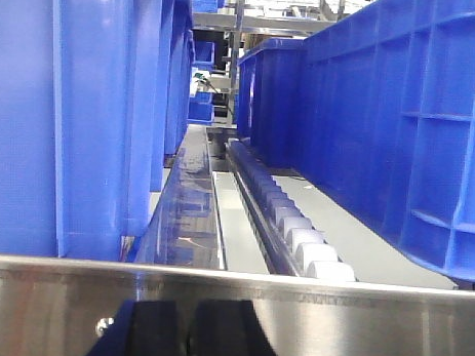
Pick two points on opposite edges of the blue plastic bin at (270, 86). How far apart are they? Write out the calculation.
Real size ≈ 16.2 cm
Edges: (269, 165), (271, 39)
Apparent size = √((271 - 269)² + (165 - 39)²) = 126 px
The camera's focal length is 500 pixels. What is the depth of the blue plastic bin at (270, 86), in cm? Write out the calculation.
Depth = focal length × real size / apparent size = 500 × 16.2 / 126 = 64.3 cm
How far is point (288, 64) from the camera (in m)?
0.619
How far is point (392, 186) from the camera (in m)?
0.307
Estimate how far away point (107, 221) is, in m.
0.239
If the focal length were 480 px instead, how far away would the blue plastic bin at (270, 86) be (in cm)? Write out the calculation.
Depth = focal length × real size / apparent size = 480 × 16.2 / 126 = 61.7 cm
